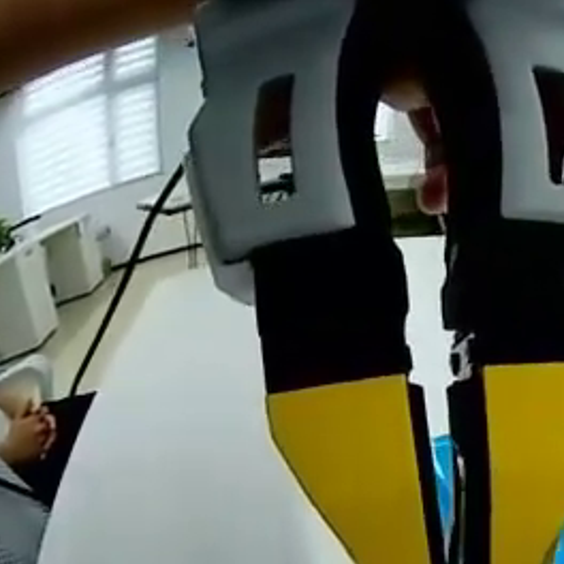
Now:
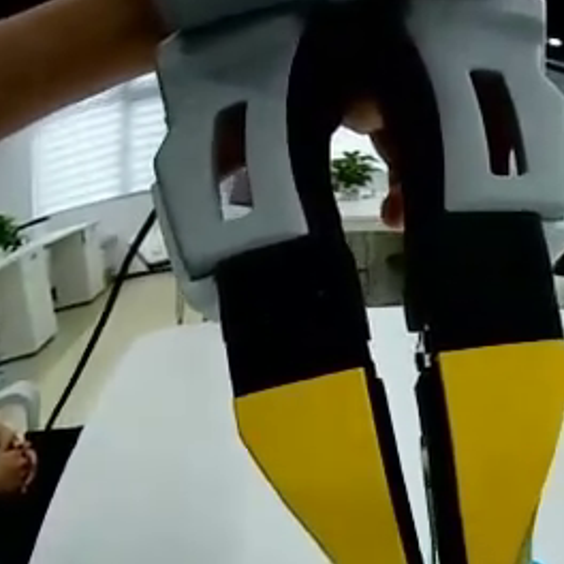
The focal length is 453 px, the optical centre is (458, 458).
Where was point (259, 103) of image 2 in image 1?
moved
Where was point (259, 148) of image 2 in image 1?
moved
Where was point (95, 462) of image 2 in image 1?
[132, 383]
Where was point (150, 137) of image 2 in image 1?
[137, 126]
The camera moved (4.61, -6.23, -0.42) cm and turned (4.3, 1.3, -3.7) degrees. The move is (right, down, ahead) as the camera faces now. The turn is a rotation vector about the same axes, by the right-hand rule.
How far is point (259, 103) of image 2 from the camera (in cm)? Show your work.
Match in image 1: it moved, so can't triangulate
Depth by eye ~ 5.7 cm
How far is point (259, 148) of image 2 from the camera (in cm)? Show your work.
Match in image 1: it moved, so can't triangulate
Depth by eye ~ 5.8 cm
